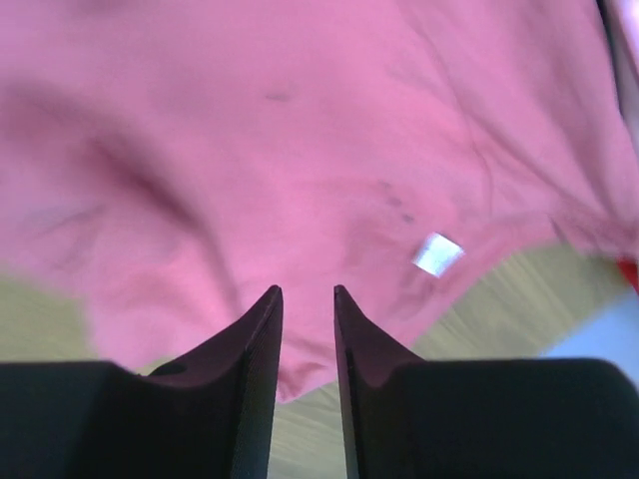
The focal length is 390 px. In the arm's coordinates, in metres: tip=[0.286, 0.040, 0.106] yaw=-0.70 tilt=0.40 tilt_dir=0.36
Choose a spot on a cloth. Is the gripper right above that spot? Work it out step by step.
Cloth: at (203, 154)
Spot straight below the gripper: (280, 201)
Offset right in the picture ~ -0.038 m
Offset up in the picture ~ 0.031 m
Picture right, in the arm's axes = (cos(yaw), sin(yaw)) = (cos(-0.70), sin(-0.70)) = (0.765, -0.644)
Picture up, in the arm's axes = (-sin(yaw), cos(yaw)) = (0.644, 0.765)
Move = offset right * picture right + offset up * picture up = -0.038 * (0.765, -0.644) + 0.031 * (0.644, 0.765) = (-0.009, 0.048) m
Goal = tip + move = (0.286, 0.040) + (-0.009, 0.048) = (0.277, 0.088) m
Length of the move = sqrt((-0.009)**2 + 0.048**2) = 0.049 m
Lined up (within 0.02 m)? 0.049 >= 0.02, so no
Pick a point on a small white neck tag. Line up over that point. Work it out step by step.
Small white neck tag: at (437, 254)
Spot straight below the gripper: (280, 201)
Offset right in the picture ~ 0.103 m
Offset up in the picture ~ -0.049 m
Picture right, in the arm's axes = (cos(yaw), sin(yaw)) = (cos(-0.70), sin(-0.70)) = (0.765, -0.644)
Picture up, in the arm's axes = (-sin(yaw), cos(yaw)) = (0.644, 0.765)
Move = offset right * picture right + offset up * picture up = 0.103 * (0.765, -0.644) + (-0.049) * (0.644, 0.765) = (0.047, -0.104) m
Goal = tip + move = (0.286, 0.040) + (0.047, -0.104) = (0.333, -0.064) m
Length of the move = sqrt(0.047**2 + (-0.104)**2) = 0.114 m
Lined up before moving (within 0.02 m)? 0.114 >= 0.02, so no
